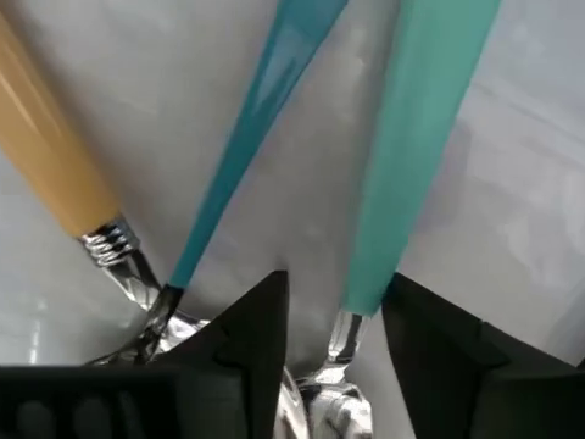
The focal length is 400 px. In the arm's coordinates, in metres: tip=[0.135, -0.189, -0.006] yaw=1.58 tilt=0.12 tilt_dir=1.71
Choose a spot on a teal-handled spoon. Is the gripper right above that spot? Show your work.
Teal-handled spoon: at (416, 134)
Going straight down, the gripper lands at: (334, 289)
Gap right in the picture ≈ 0.012 m
Gap up in the picture ≈ 0.044 m
Picture right, in the arm's axes = (cos(yaw), sin(yaw)) = (cos(1.58), sin(1.58)) = (-0.009, 1.000)
Picture up, in the arm's axes = (-sin(yaw), cos(yaw)) = (-1.000, -0.009)
Move = gap right × picture right + gap up × picture up = 0.012 × (-0.009, 1.000) + 0.044 × (-1.000, -0.009) = (-0.044, 0.012) m
New position = tip + move = (0.135, -0.189) + (-0.044, 0.012) = (0.091, -0.177) m
Length of the move = √((-0.044)² + 0.012²) = 0.046 m
Lined up (within 0.02 m)? 0.046 ≥ 0.02, so no
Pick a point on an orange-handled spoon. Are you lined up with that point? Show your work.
Orange-handled spoon: at (20, 110)
Going straight down, the gripper lands at: (334, 289)
Gap right in the picture ≈ -0.066 m
Gap up in the picture ≈ 0.049 m
Picture right, in the arm's axes = (cos(yaw), sin(yaw)) = (cos(1.58), sin(1.58)) = (-0.009, 1.000)
Picture up, in the arm's axes = (-sin(yaw), cos(yaw)) = (-1.000, -0.009)
Move = gap right × picture right + gap up × picture up = -0.066 × (-0.009, 1.000) + 0.049 × (-1.000, -0.009) = (-0.048, -0.066) m
New position = tip + move = (0.135, -0.189) + (-0.048, -0.066) = (0.087, -0.255) m
Length of the move = √((-0.048)² + (-0.066)²) = 0.082 m
Lined up (within 0.02 m)? 0.082 ≥ 0.02, so no
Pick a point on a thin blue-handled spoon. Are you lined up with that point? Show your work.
Thin blue-handled spoon: at (251, 134)
Going straight down, the gripper lands at: (334, 289)
Gap right in the picture ≈ -0.022 m
Gap up in the picture ≈ 0.042 m
Picture right, in the arm's axes = (cos(yaw), sin(yaw)) = (cos(1.58), sin(1.58)) = (-0.009, 1.000)
Picture up, in the arm's axes = (-sin(yaw), cos(yaw)) = (-1.000, -0.009)
Move = gap right × picture right + gap up × picture up = -0.022 × (-0.009, 1.000) + 0.042 × (-1.000, -0.009) = (-0.042, -0.022) m
New position = tip + move = (0.135, -0.189) + (-0.042, -0.022) = (0.093, -0.211) m
Length of the move = √((-0.042)² + (-0.022)²) = 0.047 m
Lined up (within 0.02 m)? 0.047 ≥ 0.02, so no
